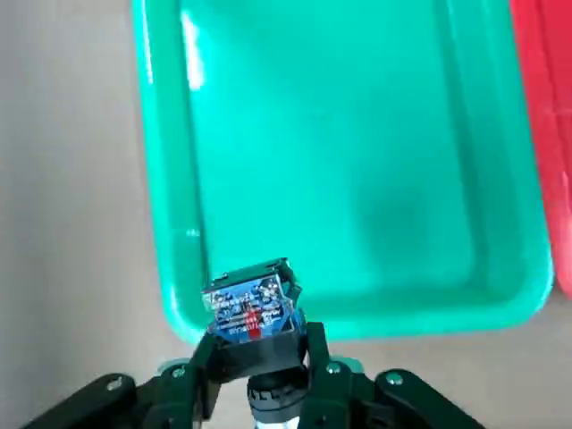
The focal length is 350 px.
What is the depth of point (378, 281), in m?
0.254
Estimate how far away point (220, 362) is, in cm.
13.7
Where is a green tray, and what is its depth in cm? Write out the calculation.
Position in the image: (349, 171)
Edge pixels: (148, 176), (532, 150)
Size in the image = √((532 - 148)² + (176 - 150)²) = 385 px
Physical size ≈ 26.6 cm
Distance from the camera = focal length · physical size / size in the image = 350 · 26.6 / 385 = 24.2 cm
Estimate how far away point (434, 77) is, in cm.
25.1
